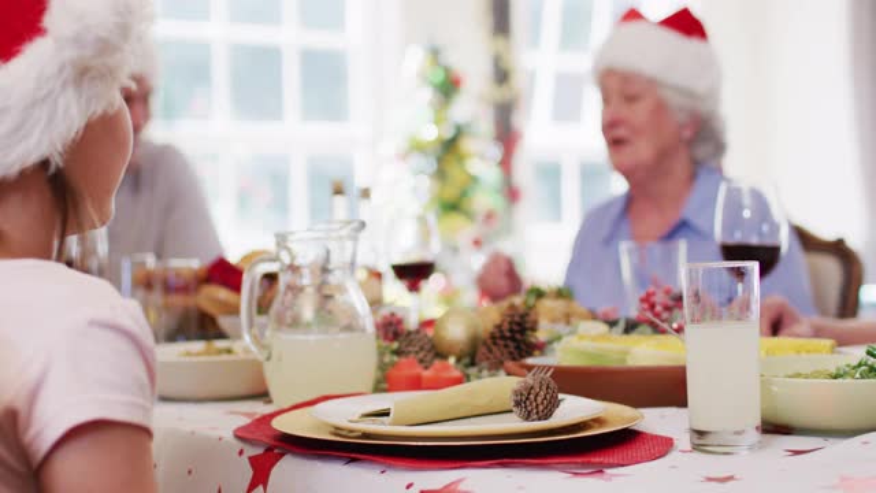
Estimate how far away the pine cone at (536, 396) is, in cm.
88.1
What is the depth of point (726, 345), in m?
0.841
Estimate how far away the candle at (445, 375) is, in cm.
122.9
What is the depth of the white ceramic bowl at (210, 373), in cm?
133.3
